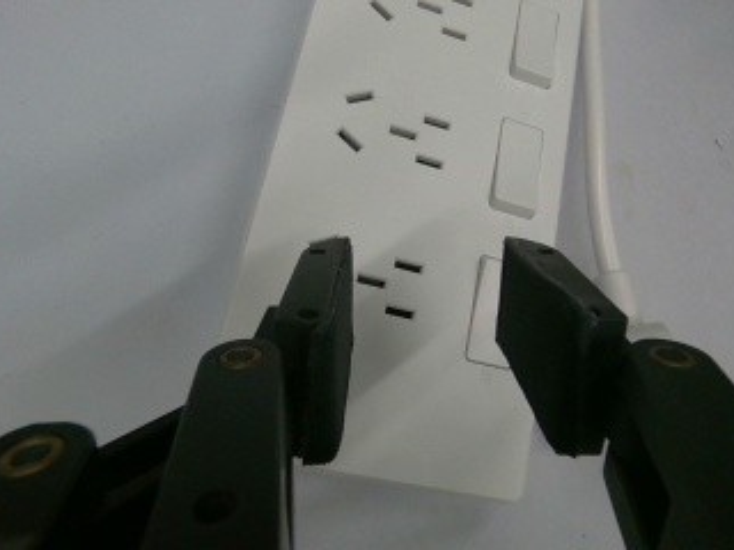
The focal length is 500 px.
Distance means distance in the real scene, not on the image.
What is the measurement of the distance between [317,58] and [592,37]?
0.326ft

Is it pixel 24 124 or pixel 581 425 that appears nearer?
pixel 581 425

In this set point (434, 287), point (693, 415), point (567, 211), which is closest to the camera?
point (693, 415)

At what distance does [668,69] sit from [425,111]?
118mm

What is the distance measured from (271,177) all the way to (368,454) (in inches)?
2.98

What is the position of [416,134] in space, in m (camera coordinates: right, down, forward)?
(0.014, -0.041, 0.143)

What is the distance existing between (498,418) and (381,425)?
0.03m

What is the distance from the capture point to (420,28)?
149 millimetres

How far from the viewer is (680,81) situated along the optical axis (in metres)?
0.19

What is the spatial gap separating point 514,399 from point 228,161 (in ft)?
0.36

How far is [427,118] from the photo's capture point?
0.475 feet

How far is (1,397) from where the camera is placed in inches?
5.28

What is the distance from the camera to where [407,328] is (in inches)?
5.18

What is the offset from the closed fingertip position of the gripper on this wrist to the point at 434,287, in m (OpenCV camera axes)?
(0.003, 0.001, 0.024)

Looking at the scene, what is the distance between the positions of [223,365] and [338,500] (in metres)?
0.09

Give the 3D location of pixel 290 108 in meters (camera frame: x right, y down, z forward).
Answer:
(-0.021, -0.046, 0.138)

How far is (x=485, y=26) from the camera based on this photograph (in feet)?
0.50

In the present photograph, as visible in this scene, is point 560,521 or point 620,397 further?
point 560,521

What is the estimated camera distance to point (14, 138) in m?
0.15

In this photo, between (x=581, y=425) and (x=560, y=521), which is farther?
(x=560, y=521)

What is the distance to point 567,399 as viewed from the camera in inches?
3.07

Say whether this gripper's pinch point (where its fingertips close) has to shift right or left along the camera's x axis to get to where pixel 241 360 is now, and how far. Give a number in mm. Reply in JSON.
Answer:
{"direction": "left", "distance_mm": 34}

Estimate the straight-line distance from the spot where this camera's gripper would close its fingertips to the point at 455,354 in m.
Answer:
0.03

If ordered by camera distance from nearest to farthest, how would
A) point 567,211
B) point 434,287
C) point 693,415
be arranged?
1. point 693,415
2. point 434,287
3. point 567,211

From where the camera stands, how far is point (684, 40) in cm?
19.5

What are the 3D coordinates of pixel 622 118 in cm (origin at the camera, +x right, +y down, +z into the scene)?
(9.6, -5.9, 18.1)

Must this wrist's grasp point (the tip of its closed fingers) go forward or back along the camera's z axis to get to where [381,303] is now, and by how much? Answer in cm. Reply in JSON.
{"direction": "forward", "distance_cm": 2.1}
